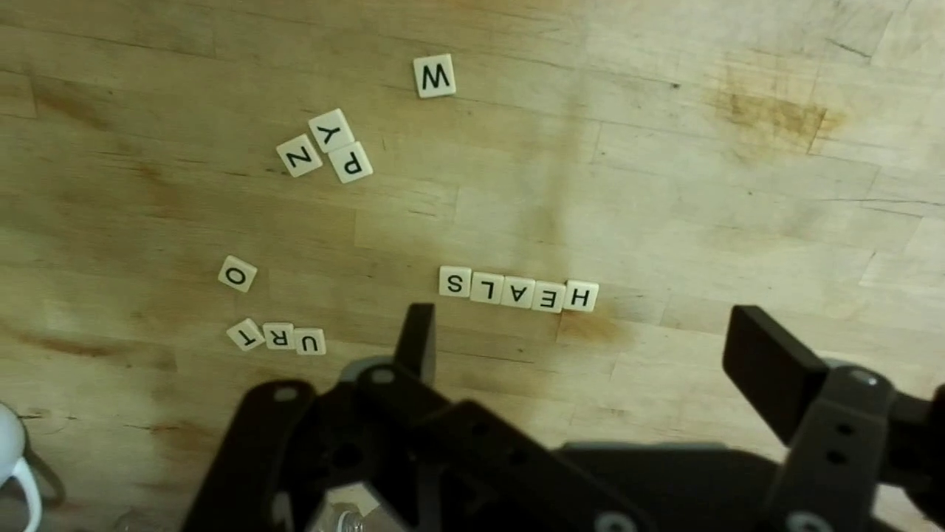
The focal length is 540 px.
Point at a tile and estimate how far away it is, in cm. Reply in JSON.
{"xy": [300, 157], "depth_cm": 29.1}
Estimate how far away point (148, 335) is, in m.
0.354
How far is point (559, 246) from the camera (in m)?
0.313
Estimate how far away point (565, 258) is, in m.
0.316
